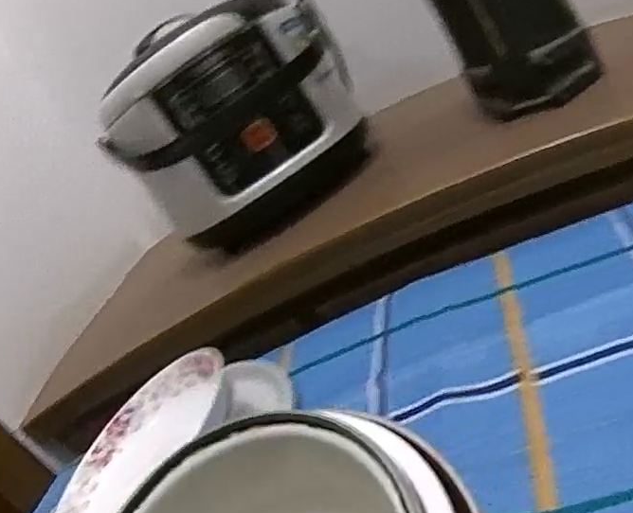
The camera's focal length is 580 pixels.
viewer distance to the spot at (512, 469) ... 21.2 cm
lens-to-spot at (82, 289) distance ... 76.4 cm
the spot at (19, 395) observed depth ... 60.0 cm
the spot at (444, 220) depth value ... 39.1 cm
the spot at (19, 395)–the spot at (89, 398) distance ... 13.7 cm
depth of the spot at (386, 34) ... 72.4 cm
